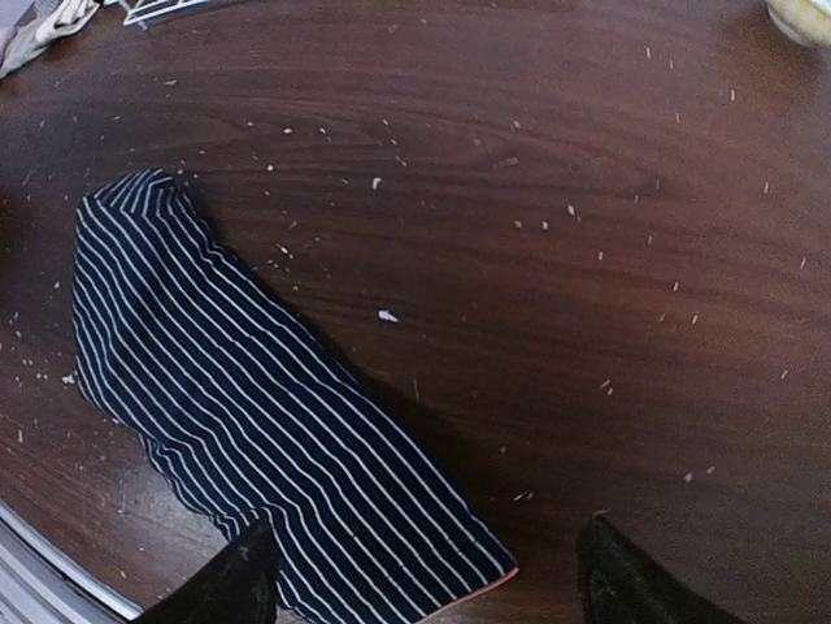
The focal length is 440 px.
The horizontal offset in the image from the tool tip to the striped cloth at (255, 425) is 6.9 cm left.
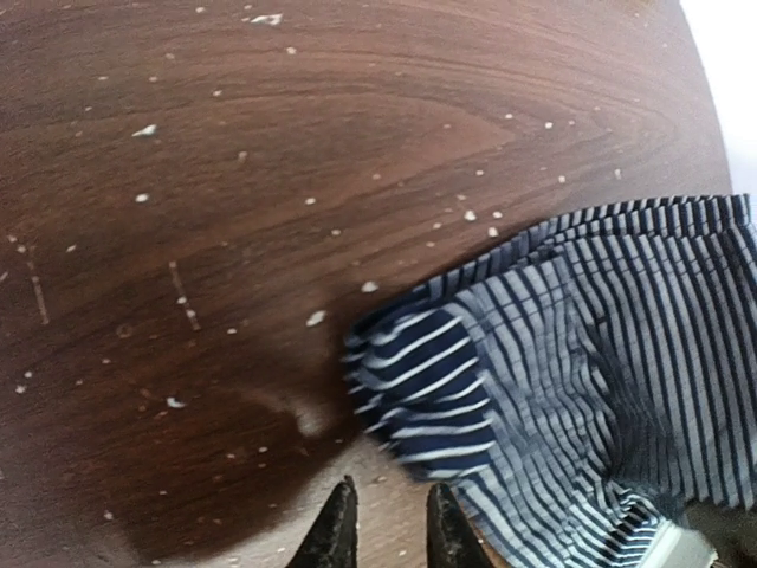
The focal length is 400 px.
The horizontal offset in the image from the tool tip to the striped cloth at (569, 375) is 7.0 cm right.
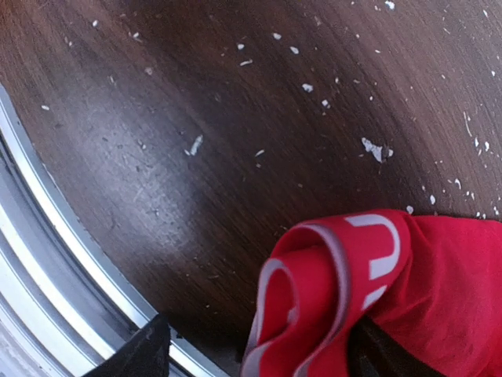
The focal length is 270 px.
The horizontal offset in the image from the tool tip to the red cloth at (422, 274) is 5.9 cm right.
